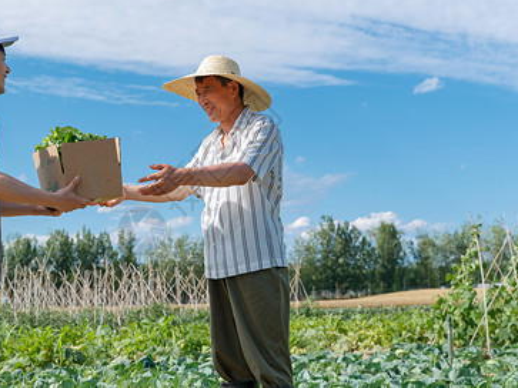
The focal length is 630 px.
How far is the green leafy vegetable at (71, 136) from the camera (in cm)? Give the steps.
Endpoints: (34, 149), (106, 136)
Actual size ~ 32.5 cm
Size in the image = sqrt((106 - 34)**2 + (149 - 136)**2) = 73 px
Distance from the camera = focal length * actual size / size in the image = 630 * 32.5 / 73 = 280.5 cm
